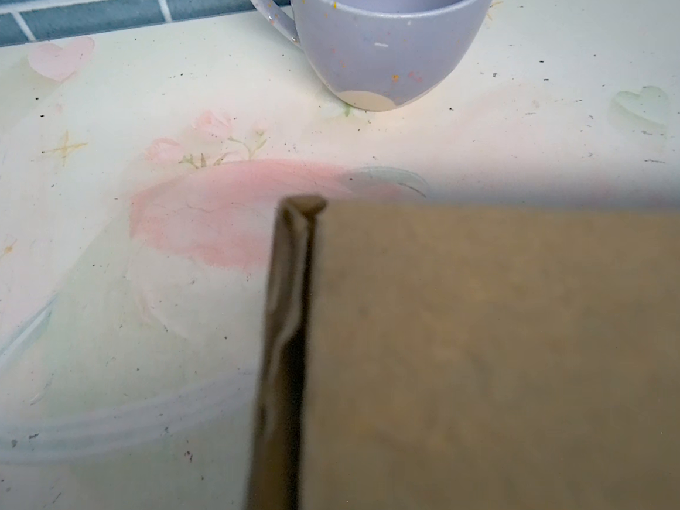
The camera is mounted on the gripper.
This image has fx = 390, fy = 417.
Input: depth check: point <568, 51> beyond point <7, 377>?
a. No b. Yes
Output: b
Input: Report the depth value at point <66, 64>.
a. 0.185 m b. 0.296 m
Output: b
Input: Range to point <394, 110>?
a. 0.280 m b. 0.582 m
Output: a
